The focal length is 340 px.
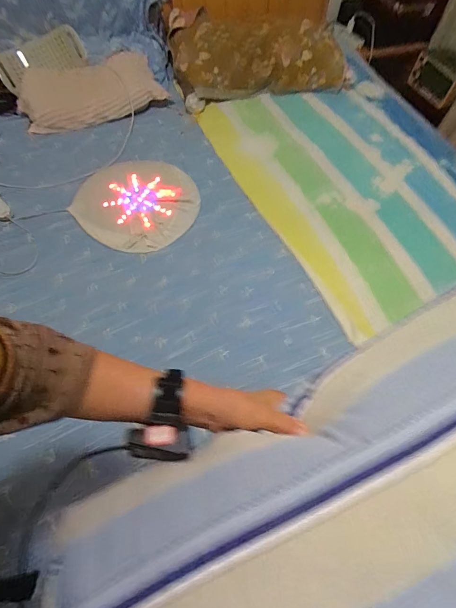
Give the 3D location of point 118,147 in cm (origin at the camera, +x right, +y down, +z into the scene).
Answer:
(-39.5, -56.6, 123.7)

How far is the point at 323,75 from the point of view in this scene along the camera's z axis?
4.590 feet

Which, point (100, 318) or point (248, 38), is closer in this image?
point (100, 318)

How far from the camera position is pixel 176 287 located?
93.7 cm

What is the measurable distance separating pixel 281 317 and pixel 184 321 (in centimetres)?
25.7

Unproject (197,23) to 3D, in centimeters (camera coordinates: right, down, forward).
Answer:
(-12.5, -114.2, 138.8)

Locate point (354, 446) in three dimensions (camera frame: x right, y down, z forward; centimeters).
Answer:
(10.4, 11.7, 28.5)

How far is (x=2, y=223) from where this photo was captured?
0.977 meters

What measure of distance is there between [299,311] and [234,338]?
19.4 centimetres

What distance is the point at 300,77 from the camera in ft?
4.522

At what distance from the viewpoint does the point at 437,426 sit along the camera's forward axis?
0.934 ft

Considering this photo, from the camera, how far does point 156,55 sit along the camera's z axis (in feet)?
4.351

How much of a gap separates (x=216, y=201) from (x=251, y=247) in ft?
0.672

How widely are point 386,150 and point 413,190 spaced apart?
7.52 inches

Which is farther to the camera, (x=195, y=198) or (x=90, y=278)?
(x=195, y=198)

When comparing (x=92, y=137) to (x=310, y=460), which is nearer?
(x=310, y=460)

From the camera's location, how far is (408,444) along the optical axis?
10.87 inches

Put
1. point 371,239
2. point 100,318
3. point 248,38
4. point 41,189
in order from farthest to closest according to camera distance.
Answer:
point 248,38 > point 371,239 > point 41,189 > point 100,318

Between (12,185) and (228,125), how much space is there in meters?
0.729

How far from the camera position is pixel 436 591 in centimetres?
24.6

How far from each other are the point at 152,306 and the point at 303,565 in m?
0.724

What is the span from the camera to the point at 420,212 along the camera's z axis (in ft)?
4.157

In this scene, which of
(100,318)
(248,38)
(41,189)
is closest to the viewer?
(100,318)
